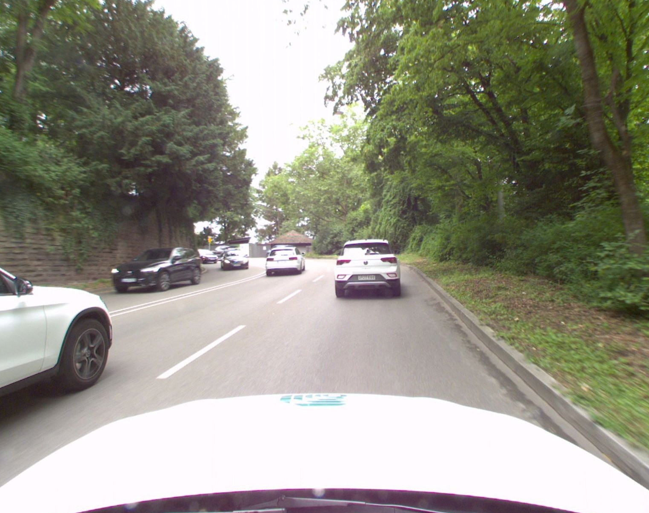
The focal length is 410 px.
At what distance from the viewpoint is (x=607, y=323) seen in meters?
5.82

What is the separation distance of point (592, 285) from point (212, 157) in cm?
1736

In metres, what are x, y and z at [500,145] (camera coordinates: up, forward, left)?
(3.90, 14.78, -6.22)

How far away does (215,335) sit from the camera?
267 inches

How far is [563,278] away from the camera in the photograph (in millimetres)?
8886

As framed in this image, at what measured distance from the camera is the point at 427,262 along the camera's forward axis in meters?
21.1

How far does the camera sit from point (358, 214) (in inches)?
1543

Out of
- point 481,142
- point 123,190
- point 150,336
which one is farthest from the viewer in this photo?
point 123,190

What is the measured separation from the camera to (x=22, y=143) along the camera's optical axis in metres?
14.5

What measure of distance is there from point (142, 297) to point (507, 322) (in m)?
10.8

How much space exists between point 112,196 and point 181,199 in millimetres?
4406

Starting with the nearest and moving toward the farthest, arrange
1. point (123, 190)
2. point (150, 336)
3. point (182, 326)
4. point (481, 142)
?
point (150, 336)
point (182, 326)
point (481, 142)
point (123, 190)

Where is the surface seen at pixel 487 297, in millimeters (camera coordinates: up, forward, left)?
(-851, 9061, -3478)

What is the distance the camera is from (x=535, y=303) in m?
7.78

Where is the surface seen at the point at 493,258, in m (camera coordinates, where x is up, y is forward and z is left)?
(-0.04, 14.82, -5.91)

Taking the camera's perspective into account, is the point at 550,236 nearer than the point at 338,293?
Yes

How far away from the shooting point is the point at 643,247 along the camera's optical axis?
6109 mm

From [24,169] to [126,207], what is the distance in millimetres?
6260

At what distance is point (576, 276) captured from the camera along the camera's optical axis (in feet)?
26.5

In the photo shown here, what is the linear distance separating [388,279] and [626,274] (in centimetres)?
488

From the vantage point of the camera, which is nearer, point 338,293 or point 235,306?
point 235,306

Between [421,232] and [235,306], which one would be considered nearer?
[235,306]

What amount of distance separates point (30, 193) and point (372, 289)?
12.0 metres
